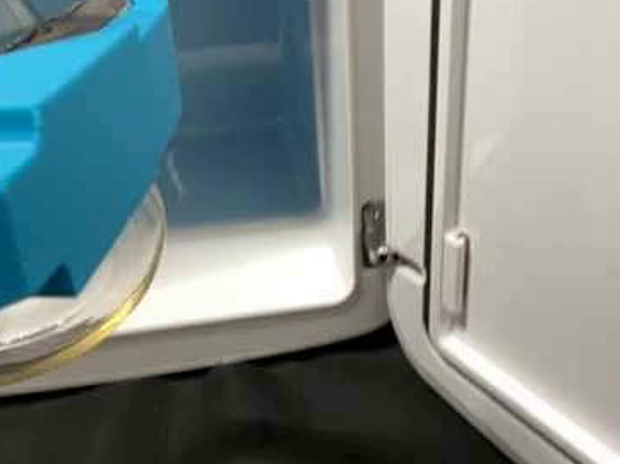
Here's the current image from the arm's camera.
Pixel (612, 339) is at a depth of 24 centimetres.
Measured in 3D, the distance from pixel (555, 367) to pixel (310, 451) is 11 centimetres.
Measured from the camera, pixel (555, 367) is 26 centimetres away.
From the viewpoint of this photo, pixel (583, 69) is 21 centimetres away.
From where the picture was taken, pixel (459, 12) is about 24 centimetres away.
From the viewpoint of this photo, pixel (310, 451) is 31 centimetres away.
